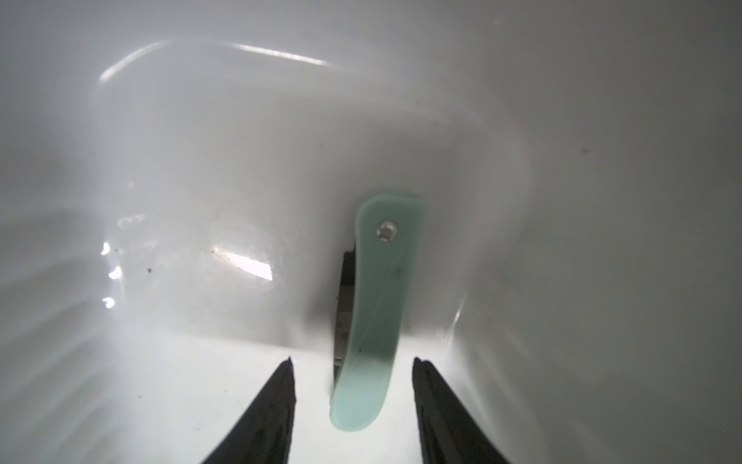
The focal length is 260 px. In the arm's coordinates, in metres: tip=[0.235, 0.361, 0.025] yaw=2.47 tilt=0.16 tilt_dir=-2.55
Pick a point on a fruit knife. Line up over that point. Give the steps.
Fruit knife: pixel (373, 313)
Spot straight below the gripper: (362, 372)
Gap right in the image: about 0.005 m
Gap up in the image: about 0.023 m
Image right, in the arm's axes = (cos(yaw), sin(yaw)) = (cos(2.47), sin(2.47)) = (-0.783, 0.622)
Image up, in the arm's axes = (-sin(yaw), cos(yaw)) = (-0.622, -0.783)
Move = gap right * image right + gap up * image up = 0.005 * (-0.783, 0.622) + 0.023 * (-0.622, -0.783) = (-0.018, -0.015) m
Target = tip + move = (0.235, 0.361) + (-0.018, -0.015) = (0.217, 0.346) m
Length of the move = sqrt((-0.018)^2 + (-0.015)^2) = 0.023 m
Lined up before the move (within 0.02 m)? 0.023 >= 0.02, so no
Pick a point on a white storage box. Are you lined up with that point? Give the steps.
White storage box: pixel (181, 168)
Spot straight below the gripper: (362, 372)
Gap right in the image: about -0.053 m
Gap up in the image: about 0.069 m
Image right, in the arm's axes = (cos(yaw), sin(yaw)) = (cos(2.47), sin(2.47)) = (-0.783, 0.622)
Image up, in the arm's axes = (-sin(yaw), cos(yaw)) = (-0.622, -0.783)
Move = gap right * image right + gap up * image up = -0.053 * (-0.783, 0.622) + 0.069 * (-0.622, -0.783) = (-0.001, -0.087) m
Target = tip + move = (0.235, 0.361) + (-0.001, -0.087) = (0.234, 0.274) m
Length of the move = sqrt((-0.001)^2 + (-0.087)^2) = 0.087 m
Lined up (within 0.02 m)? 0.087 >= 0.02, so no
